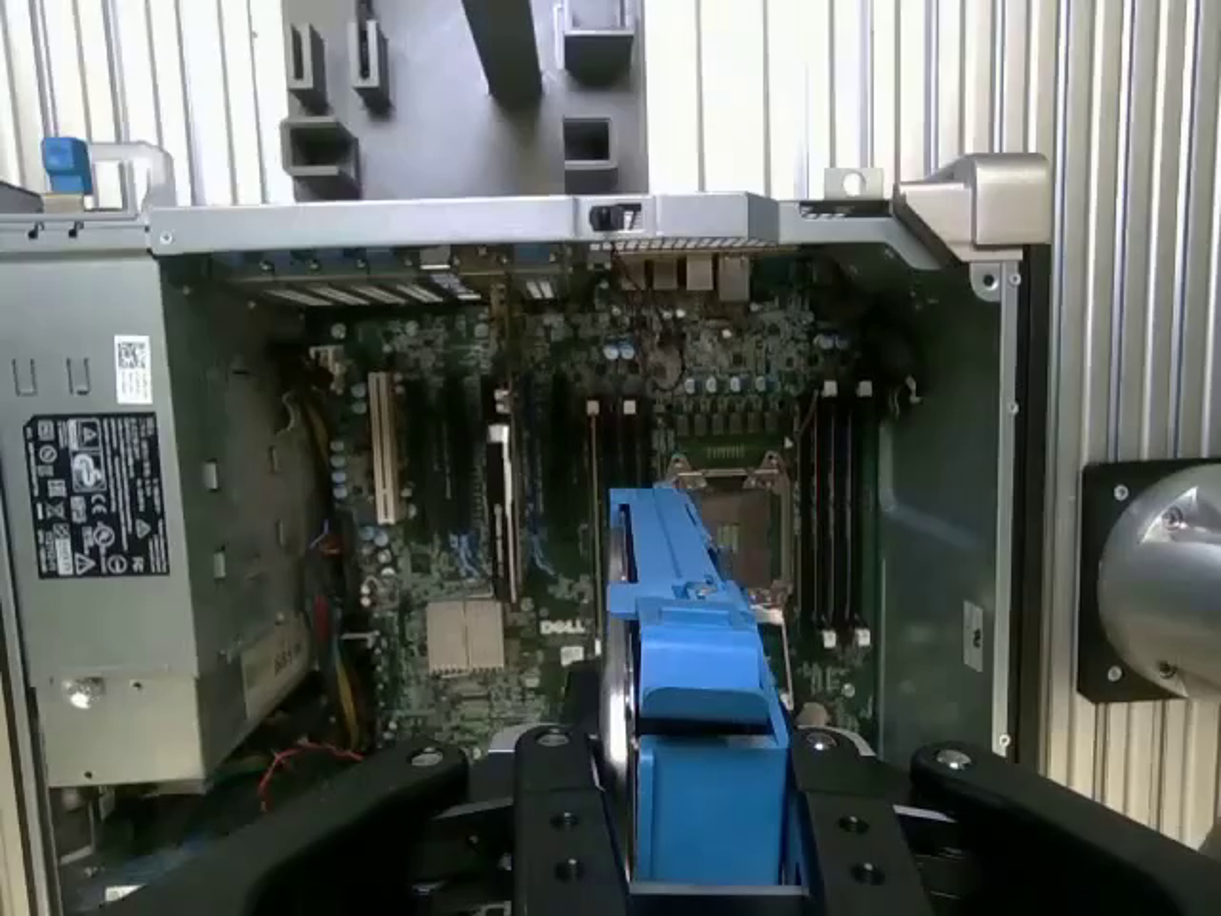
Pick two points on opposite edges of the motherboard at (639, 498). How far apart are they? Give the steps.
Actual size: about 31.4 cm
Opposite edges: (334, 512), (873, 488)
Apparent size = sqrt((873 - 334)^2 + (512 - 488)^2) = 540 px
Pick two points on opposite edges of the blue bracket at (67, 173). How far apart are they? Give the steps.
Actual size: about 2.0 cm
Opposite edges: (67, 138), (67, 193)
Apparent size = 193 - 138 = 55 px
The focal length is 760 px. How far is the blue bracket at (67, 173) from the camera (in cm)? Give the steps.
Depth = focal length * actual size / apparent size = 760 * 2.0 / 55 = 27.6 cm
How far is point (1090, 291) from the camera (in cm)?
46.3
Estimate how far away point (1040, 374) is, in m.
0.300
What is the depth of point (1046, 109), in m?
0.450
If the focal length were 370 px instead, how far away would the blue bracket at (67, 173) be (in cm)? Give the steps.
Depth = focal length * actual size / apparent size = 370 * 2.0 / 55 = 13.5 cm
